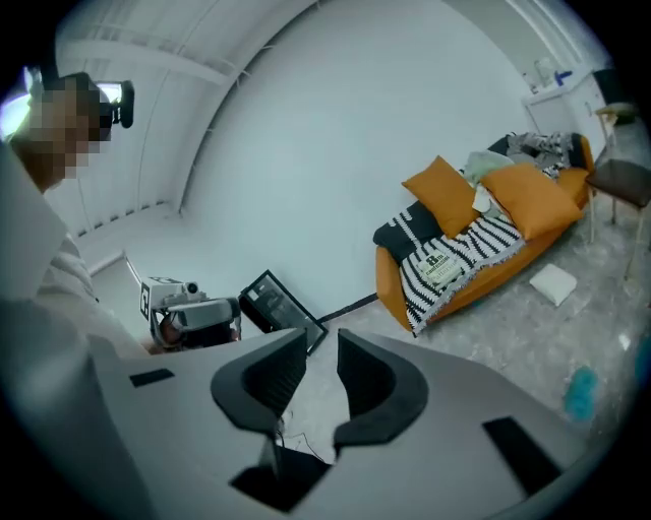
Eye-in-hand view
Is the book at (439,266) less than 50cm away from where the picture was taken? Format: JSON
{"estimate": false}
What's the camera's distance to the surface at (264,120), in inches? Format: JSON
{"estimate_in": 44.6}
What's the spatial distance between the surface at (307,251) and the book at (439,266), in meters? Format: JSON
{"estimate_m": 1.148}
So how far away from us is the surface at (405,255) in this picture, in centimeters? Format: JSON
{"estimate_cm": 115.0}
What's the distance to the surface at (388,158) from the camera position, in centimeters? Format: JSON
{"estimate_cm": 102.3}
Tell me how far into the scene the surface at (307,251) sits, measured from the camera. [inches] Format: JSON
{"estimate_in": 60.7}
